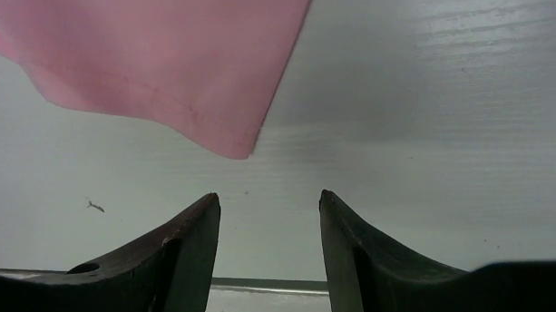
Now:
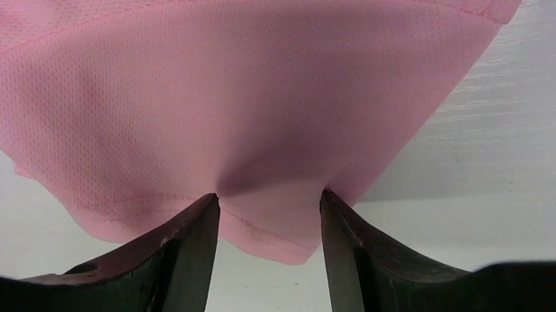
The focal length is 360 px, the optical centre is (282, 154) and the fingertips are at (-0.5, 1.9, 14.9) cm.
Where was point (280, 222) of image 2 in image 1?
[217, 108]
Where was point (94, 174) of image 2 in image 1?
[51, 39]
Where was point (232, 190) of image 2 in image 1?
[173, 73]
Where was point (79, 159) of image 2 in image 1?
[37, 22]
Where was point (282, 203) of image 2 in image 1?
[220, 90]
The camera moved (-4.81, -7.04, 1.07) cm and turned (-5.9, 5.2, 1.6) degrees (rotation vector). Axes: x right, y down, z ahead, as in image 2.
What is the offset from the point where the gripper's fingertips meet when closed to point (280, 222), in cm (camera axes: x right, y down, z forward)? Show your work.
In image 1: (217, 108)
Lens distortion: small
With the camera's turn undone = (217, 108) rotated by (5.9, -5.2, -1.6) degrees = (179, 71)
Parallax in y = 71 - 222 = -151 px
Pixels from centre = 71 - 154 = -83 px
Depth = (focal length * move down - pixels from centre * move ahead) / parallax = (360 * (-7.04) - (-83) * 1.07) / (-151) = (-2534.4 - (-88.81)) / (-151) = -2445.59 / (-151) = 16.2 cm
Right of the camera = (x - centre x) * depth / focal length = (280 - 282) * 16.2 / 360 = -0.1 cm
Down from the camera = (y - centre y) * depth / focal length = (222 - 154) * 16.2 / 360 = 3.1 cm
Offset = (right, down, depth) - fingertips = (-0.1, 3.1, 16.2) - (-0.5, 1.9, 14.9) = (0.4, 1.2, 1.3) cm
Between the fingers? maybe
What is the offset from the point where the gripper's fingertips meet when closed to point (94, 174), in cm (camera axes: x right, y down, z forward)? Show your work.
In image 1: (51, 39)
Lens distortion: small
With the camera's turn undone = (51, 39) rotated by (5.9, -5.2, -1.6) degrees = (-13, -5)
Parallax in y = -5 - 174 = -179 px
Pixels from centre = -5 - 154 = -159 px
Depth = (focal length * move down - pixels from centre * move ahead) / parallax = (360 * (-7.04) - (-159) * 1.07) / (-179) = (-2534.4 - (-170.13)) / (-179) = -2364.27 / (-179) = 13.2 cm
Right of the camera = (x - centre x) * depth / focal length = (94 - 282) * 13.2 / 360 = -6.9 cm
Down from the camera = (y - centre y) * depth / focal length = (174 - 154) * 13.2 / 360 = 0.7 cm
Offset = (right, down, depth) - fingertips = (-6.9, 0.7, 13.2) - (-0.5, 1.9, 14.9) = (-6.4, -1.2, -1.7) cm
Between the fingers? no
